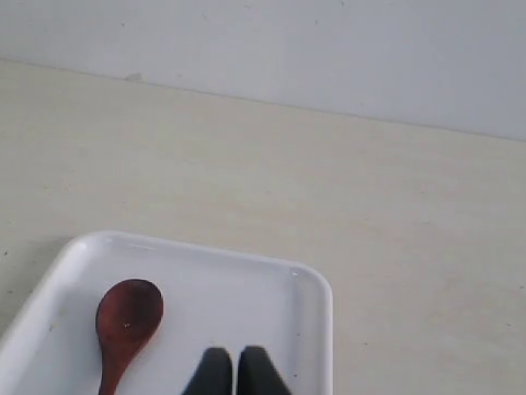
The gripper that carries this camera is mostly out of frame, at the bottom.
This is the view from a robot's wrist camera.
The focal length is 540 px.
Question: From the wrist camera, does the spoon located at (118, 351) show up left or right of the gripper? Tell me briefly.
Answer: Easy: left.

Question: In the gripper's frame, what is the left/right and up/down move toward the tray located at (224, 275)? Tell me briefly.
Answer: Move 1.1cm left and 9.1cm down.

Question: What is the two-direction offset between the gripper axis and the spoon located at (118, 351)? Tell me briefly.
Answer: Move the gripper 7.2cm left and 10.4cm down.

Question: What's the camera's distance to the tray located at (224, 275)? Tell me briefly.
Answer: 40.0cm from the camera.

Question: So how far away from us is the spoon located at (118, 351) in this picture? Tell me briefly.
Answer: The spoon located at (118, 351) sits about 32.6cm away.

